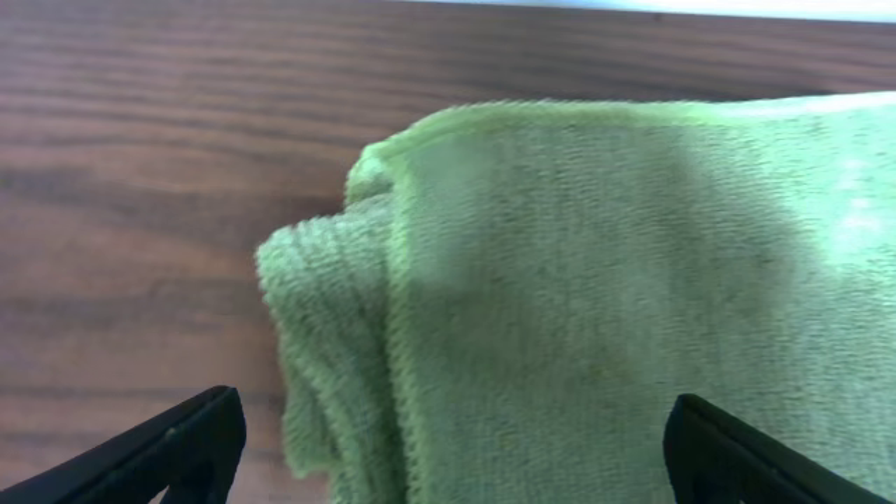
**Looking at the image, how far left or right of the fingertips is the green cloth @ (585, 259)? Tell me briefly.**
It's 1.4 inches to the right.

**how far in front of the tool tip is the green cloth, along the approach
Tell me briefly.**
1.4 inches from the fingertips.

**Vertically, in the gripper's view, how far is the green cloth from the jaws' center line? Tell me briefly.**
Looks like 0.7 inches up.

